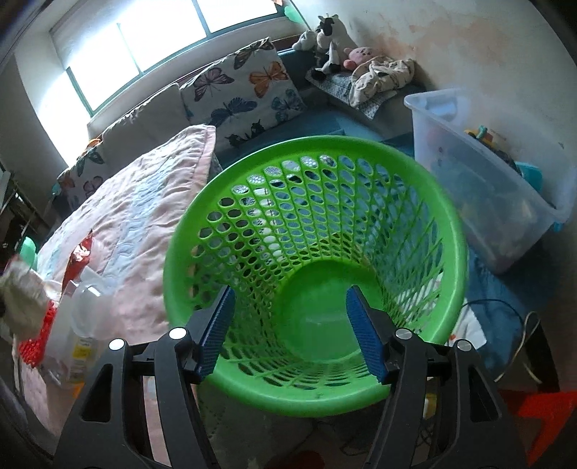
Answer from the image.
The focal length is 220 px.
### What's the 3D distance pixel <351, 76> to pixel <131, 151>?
About 117.2 centimetres

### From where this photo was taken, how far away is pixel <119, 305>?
About 18.9 centimetres

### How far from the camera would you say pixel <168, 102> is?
About 88.0 centimetres

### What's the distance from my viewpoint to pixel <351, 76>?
About 73.3 centimetres

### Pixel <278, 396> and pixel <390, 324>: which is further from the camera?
Pixel <278, 396>

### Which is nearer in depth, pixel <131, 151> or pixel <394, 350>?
Pixel <394, 350>

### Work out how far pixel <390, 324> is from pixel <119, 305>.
About 26.5 centimetres

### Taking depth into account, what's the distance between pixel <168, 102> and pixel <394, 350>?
About 127.6 centimetres

